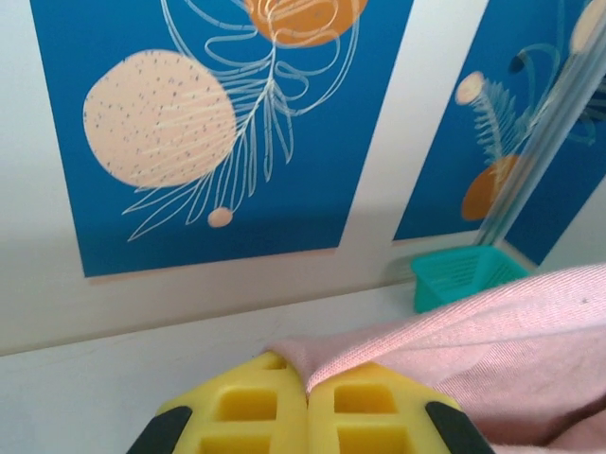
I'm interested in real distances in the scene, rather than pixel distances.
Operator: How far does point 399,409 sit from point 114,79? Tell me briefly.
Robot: That's roughly 0.439 meters.
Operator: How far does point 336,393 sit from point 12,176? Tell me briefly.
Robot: That's roughly 0.482 meters.
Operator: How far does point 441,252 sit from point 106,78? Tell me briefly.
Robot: That's roughly 0.683 meters.
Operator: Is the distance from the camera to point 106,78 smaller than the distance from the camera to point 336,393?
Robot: No
